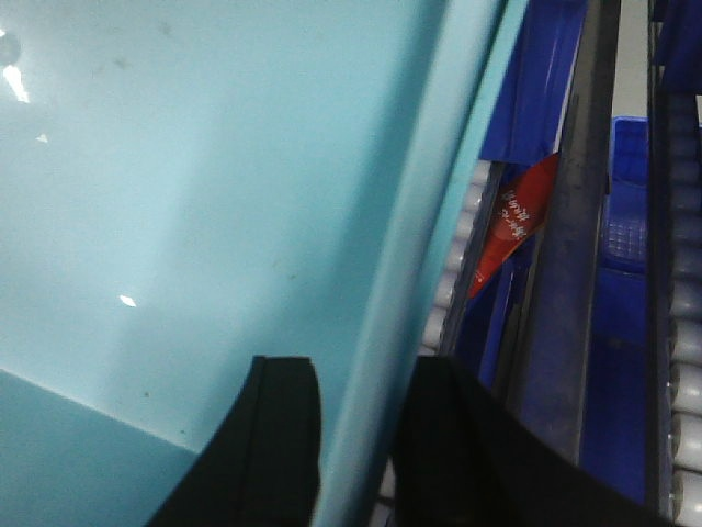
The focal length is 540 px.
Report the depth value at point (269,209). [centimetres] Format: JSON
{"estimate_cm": 19}
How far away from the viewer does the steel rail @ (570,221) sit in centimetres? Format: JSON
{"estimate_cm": 39}
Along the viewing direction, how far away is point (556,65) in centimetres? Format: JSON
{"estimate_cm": 45}
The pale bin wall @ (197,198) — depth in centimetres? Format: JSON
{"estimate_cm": 19}
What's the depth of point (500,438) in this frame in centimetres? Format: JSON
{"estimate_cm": 8}
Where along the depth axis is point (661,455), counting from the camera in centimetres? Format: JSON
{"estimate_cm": 32}
